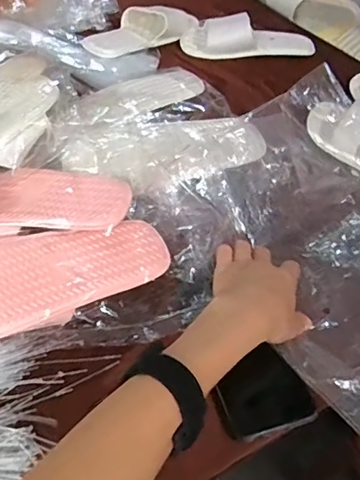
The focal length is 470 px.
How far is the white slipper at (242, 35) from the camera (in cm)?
84.0
